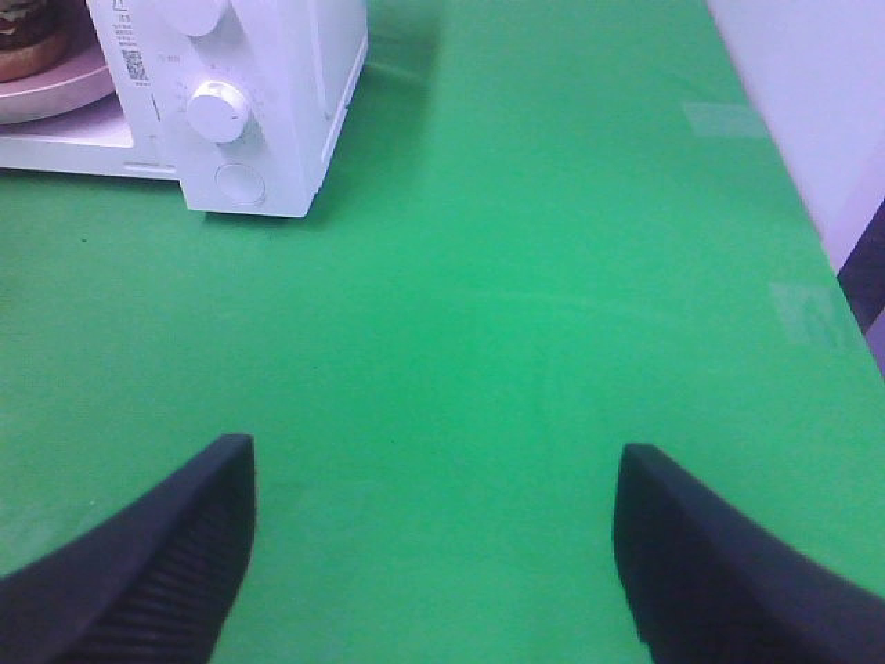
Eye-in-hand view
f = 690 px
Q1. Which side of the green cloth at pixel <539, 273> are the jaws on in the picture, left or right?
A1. left

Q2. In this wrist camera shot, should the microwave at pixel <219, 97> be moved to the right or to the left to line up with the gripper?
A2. right

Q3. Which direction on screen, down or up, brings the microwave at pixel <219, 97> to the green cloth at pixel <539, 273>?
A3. down

